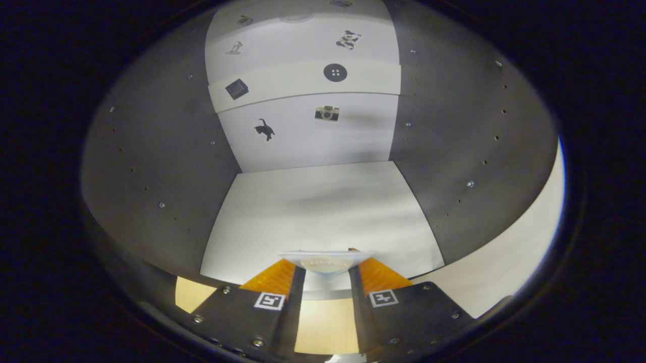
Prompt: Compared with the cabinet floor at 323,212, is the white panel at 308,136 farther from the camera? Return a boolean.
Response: true

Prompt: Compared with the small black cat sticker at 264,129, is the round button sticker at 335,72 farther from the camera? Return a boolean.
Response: false

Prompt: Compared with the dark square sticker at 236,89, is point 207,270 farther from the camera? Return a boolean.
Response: false

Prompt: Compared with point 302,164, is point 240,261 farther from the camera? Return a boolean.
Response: false

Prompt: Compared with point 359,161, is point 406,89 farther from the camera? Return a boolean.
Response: false

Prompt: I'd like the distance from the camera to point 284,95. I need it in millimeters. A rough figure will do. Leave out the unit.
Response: 243

